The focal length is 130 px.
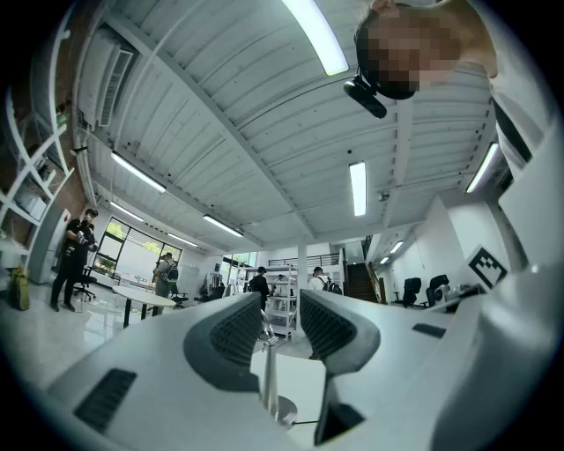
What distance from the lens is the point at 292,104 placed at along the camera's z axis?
1.261 m

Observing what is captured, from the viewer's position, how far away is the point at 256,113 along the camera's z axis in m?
1.356

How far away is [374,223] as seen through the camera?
138.50 inches

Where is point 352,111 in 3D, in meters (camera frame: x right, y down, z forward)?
(0.876, -1.431, 1.243)

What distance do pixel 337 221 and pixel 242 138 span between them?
3.026 meters

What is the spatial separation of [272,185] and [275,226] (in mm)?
1854

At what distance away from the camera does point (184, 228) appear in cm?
402.4

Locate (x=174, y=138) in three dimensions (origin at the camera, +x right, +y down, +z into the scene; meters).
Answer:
(-1.703, -1.367, 1.516)

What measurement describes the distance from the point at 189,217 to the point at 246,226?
67.42 inches

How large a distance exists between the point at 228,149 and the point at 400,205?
12.621 feet

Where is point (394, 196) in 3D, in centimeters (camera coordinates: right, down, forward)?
(229.8, -59.5, 224.4)

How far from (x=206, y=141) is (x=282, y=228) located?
295.6 centimetres

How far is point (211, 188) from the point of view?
2.541 meters

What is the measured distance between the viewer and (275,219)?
3572mm

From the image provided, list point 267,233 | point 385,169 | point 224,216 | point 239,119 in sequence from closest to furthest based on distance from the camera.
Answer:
point 239,119 < point 385,169 < point 224,216 < point 267,233

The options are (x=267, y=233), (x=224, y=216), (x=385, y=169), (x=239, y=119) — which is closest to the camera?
(x=239, y=119)

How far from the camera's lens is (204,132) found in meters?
1.521

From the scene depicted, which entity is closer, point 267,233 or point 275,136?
point 275,136

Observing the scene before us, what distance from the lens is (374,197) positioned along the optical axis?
102.16 inches

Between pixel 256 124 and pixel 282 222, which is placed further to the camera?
pixel 282 222

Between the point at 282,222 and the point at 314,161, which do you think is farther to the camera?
the point at 282,222

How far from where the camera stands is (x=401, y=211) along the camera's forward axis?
2.801 metres

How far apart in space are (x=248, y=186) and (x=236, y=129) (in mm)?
1125
